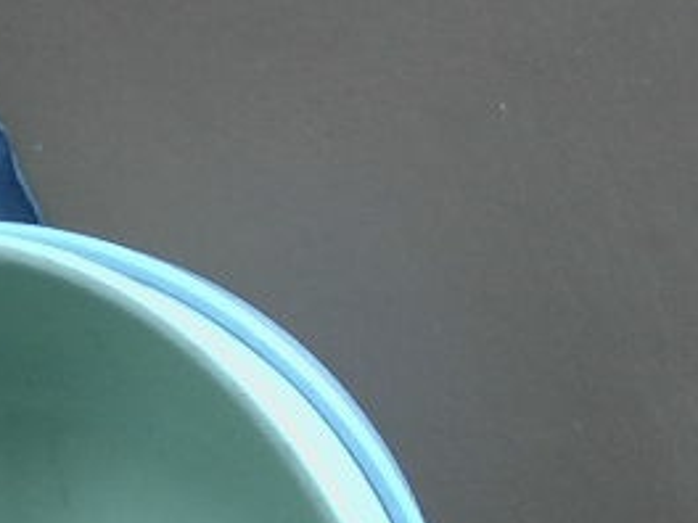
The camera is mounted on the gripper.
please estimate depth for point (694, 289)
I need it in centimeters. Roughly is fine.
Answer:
21
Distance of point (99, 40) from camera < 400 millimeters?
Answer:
Yes
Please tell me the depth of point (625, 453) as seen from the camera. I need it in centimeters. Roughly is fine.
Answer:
21
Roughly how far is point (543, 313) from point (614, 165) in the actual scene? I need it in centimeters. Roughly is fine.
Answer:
3
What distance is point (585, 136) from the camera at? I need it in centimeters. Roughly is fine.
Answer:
21
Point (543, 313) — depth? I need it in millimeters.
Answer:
212
